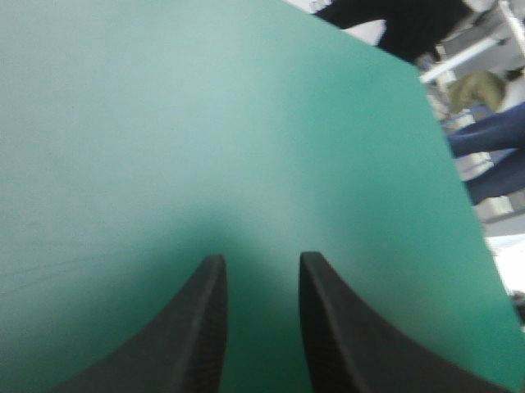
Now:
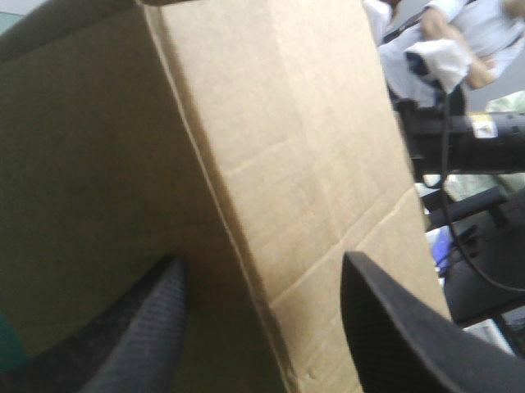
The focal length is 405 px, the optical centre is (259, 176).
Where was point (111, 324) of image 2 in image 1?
on the gripper
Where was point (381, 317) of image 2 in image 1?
on the gripper
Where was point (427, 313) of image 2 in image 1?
on the gripper
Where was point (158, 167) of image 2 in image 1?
out of view
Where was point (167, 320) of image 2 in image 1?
on the gripper
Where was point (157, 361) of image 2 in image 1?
on the gripper
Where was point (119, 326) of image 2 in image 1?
on the gripper
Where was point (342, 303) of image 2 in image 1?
on the gripper
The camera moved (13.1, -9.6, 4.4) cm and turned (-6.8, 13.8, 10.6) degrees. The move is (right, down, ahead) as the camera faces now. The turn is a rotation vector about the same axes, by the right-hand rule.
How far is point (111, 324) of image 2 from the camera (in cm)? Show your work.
Match in image 1: it moves with the camera, so can't triangulate
Depth ~ 8.1 cm
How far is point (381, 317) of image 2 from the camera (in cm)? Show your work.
Match in image 1: it moves with the camera, so can't triangulate
Depth ~ 8.6 cm
